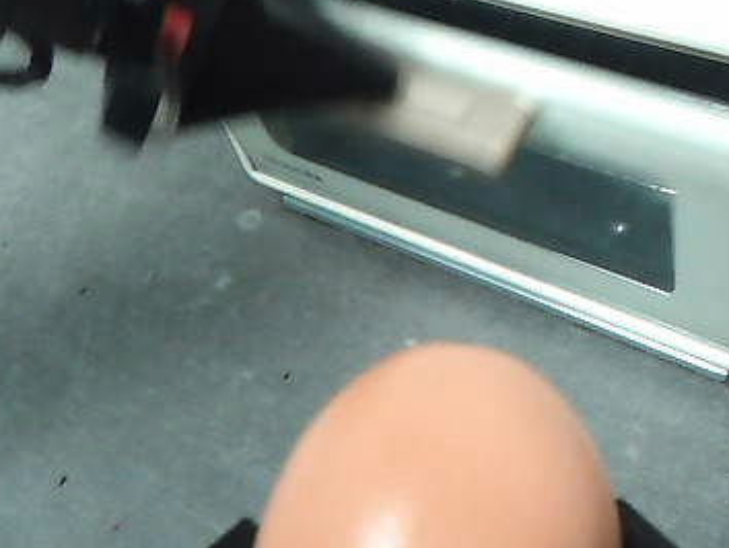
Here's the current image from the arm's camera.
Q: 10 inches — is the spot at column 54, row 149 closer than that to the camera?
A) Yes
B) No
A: B
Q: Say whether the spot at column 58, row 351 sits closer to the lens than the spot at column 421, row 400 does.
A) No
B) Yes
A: A
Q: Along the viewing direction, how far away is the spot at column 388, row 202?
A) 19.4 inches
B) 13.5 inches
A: A
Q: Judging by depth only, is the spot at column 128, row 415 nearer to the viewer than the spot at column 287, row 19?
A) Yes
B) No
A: B
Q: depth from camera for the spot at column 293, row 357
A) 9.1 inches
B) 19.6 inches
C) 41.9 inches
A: B
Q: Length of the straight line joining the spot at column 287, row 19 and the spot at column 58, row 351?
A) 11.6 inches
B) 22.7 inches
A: A
